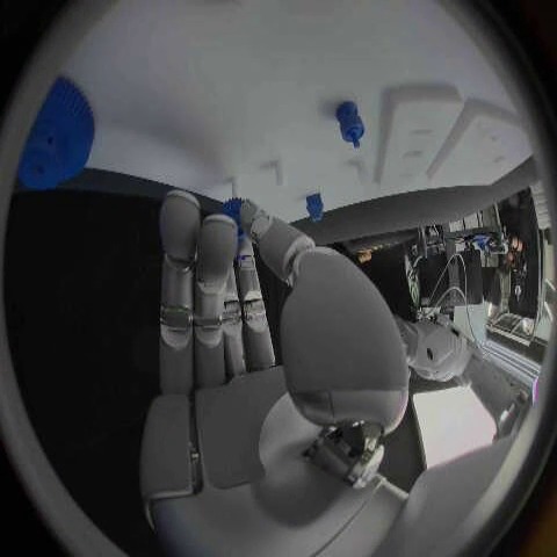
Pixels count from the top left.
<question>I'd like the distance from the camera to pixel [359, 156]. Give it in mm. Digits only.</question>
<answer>106</answer>
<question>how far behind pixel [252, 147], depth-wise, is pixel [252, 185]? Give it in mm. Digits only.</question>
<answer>46</answer>
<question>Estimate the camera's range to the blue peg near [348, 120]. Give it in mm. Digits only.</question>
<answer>63</answer>
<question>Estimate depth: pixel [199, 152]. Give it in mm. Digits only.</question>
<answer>85</answer>
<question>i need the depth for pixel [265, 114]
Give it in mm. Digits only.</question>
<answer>69</answer>
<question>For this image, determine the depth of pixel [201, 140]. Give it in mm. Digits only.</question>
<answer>77</answer>
